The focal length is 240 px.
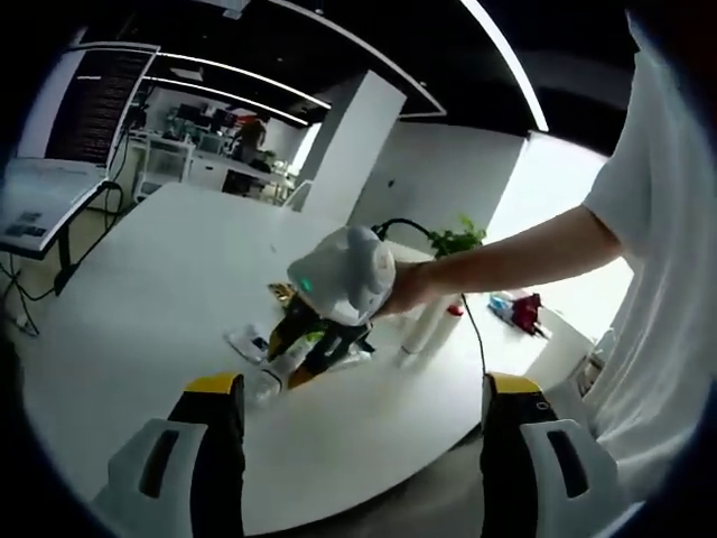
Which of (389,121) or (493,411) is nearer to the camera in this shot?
(493,411)

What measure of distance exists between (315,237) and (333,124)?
249.3cm

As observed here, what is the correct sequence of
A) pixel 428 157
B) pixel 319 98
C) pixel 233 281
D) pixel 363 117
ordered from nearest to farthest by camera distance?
pixel 233 281 → pixel 363 117 → pixel 428 157 → pixel 319 98

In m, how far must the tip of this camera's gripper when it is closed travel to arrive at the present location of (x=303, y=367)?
0.147

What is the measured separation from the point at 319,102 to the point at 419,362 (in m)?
5.476

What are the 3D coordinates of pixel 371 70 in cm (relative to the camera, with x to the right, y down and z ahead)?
(11.1, -270.3, 239.4)

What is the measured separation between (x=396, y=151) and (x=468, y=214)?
177.9 cm

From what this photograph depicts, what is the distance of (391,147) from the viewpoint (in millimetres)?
3698

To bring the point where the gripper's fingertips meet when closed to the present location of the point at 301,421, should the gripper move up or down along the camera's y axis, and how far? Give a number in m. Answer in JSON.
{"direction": "down", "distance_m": 0.120}

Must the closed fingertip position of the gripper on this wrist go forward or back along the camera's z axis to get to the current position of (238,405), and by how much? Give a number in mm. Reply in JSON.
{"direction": "back", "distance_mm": 46}

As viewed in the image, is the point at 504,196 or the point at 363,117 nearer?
the point at 504,196

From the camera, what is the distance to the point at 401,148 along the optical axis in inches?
139.44

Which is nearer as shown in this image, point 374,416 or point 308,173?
point 374,416

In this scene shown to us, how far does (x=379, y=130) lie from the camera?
112.59 inches

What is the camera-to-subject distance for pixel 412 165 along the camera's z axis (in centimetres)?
334.6

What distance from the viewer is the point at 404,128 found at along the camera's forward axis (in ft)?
11.698

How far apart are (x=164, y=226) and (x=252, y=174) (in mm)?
2100

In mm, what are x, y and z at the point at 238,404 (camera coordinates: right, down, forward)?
(-53, 58, 78)

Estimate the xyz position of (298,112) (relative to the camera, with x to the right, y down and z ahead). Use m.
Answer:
(-1.651, -3.974, 4.949)

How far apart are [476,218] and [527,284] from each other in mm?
2705

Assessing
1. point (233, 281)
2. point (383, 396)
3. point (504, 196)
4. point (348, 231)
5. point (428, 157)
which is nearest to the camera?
point (348, 231)

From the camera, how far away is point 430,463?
21.3cm

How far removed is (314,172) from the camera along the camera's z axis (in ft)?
9.220

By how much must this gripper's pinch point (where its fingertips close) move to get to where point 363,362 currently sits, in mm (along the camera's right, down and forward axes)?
(3, 101, 236)

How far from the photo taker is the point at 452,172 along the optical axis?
112.76 inches

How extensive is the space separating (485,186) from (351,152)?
1.767 metres

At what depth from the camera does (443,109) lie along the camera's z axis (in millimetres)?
2839
